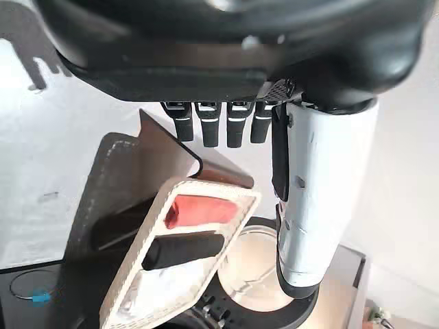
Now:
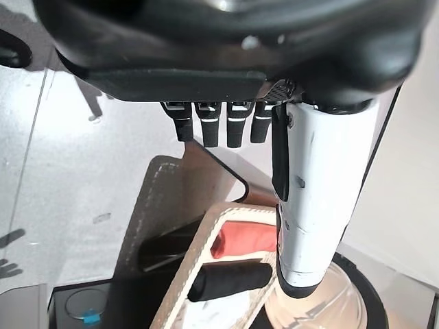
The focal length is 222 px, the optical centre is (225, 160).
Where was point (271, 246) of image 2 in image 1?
[223, 218]
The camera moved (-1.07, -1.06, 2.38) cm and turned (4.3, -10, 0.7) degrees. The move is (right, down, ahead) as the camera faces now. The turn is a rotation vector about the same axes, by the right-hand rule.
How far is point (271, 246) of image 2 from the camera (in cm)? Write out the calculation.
Same point in image 1: (223, 218)
Lens distortion: small
With the camera's turn undone = (223, 218) rotated by (-4.3, 10, -0.7) degrees = (263, 237)
Disparity in y = 237 − 246 = -9 px, too small to triangulate
Depth by eye ≈ 44.9 cm
